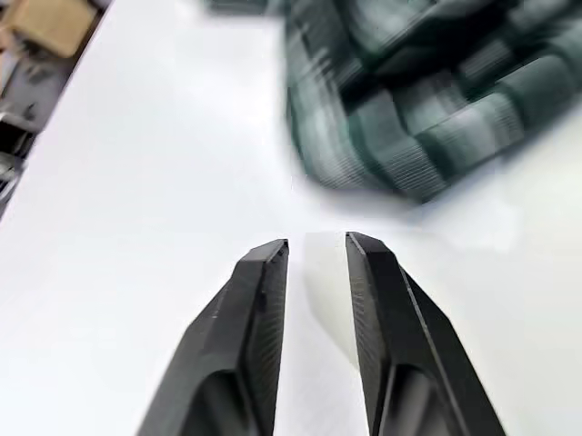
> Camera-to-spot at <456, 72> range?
4.6 in.
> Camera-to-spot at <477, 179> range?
4.2 in.
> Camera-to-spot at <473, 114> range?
4.0 in.
